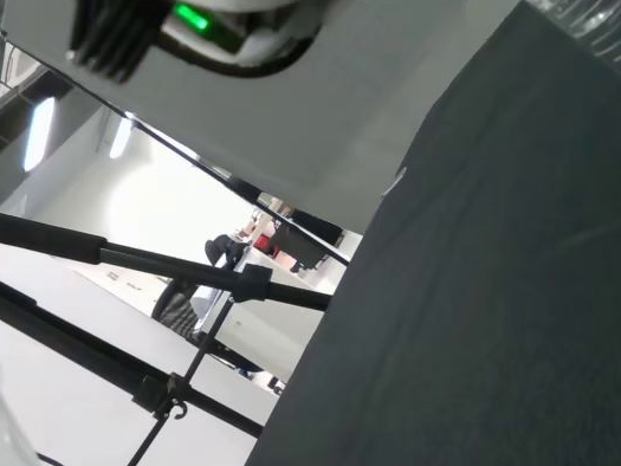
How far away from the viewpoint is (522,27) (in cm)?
67.1

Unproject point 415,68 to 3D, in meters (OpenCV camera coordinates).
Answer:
(0.169, -0.266, 1.168)

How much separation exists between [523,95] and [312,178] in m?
0.88

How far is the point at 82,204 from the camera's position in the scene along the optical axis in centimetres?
666.7

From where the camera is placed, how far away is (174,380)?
2.826ft

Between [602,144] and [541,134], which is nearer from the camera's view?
[602,144]

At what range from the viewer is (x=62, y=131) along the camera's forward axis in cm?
657.8

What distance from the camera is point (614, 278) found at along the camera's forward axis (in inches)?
9.31

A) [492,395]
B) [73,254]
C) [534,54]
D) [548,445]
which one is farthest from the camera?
[73,254]

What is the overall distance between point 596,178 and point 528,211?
0.174 ft

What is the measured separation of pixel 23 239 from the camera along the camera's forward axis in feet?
2.51

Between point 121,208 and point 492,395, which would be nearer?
point 492,395

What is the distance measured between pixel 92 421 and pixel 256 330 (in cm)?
85.7

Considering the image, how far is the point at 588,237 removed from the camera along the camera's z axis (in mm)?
272

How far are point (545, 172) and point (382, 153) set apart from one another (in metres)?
0.93

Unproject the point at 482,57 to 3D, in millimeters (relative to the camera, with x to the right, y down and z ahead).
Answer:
(184, -189, 779)

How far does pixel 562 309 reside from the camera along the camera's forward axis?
0.26 meters

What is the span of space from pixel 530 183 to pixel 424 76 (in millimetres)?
835

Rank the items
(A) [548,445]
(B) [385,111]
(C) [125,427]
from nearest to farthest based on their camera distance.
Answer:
(A) [548,445]
(B) [385,111]
(C) [125,427]

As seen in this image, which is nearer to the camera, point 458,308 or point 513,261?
point 513,261

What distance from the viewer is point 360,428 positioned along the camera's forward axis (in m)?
0.38

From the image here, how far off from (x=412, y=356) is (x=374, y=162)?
95.4cm

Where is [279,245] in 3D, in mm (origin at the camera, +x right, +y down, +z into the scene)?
(-246, 100, 5775)
